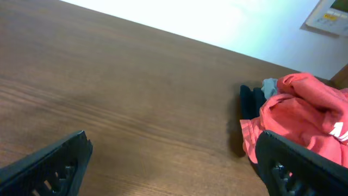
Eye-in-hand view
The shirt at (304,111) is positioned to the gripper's right.
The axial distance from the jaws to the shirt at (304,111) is 15.5 cm.
